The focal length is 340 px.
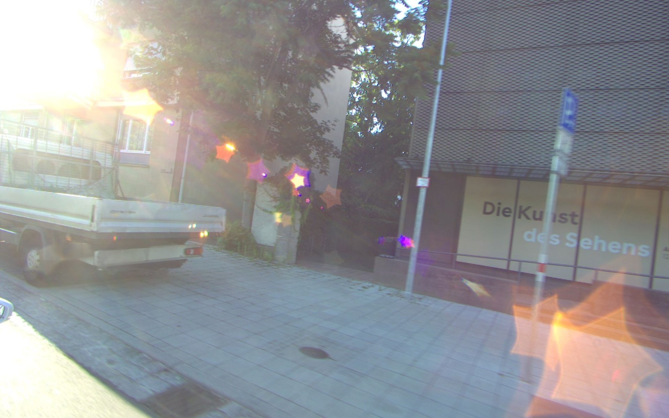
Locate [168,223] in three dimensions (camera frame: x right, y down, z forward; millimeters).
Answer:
(-2469, 72, 5054)

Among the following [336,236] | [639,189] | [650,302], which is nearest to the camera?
[650,302]

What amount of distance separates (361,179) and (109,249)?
862 inches

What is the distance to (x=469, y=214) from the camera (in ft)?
34.2

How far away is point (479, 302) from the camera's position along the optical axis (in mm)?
7251

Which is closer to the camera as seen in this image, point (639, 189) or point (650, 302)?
point (650, 302)

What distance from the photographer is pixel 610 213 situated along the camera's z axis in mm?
9035

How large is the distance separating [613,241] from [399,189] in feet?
55.1

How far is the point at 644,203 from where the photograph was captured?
28.8 ft

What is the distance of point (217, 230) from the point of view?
589cm

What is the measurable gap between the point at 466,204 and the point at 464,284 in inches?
147

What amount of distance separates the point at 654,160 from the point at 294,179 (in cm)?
878

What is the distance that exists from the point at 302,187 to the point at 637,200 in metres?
8.76

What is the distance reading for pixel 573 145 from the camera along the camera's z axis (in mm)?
3862

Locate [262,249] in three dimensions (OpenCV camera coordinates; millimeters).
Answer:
(-2190, 881, 10239)

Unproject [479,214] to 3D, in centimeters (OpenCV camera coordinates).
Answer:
(431, -12, 1030)

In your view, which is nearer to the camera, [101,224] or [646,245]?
[101,224]

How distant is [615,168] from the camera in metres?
8.40

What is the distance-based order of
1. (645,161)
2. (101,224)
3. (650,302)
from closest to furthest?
(101,224), (650,302), (645,161)

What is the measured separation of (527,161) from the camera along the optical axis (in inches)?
361

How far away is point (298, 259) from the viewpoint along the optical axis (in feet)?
37.9

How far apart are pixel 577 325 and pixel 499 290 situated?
1.42m
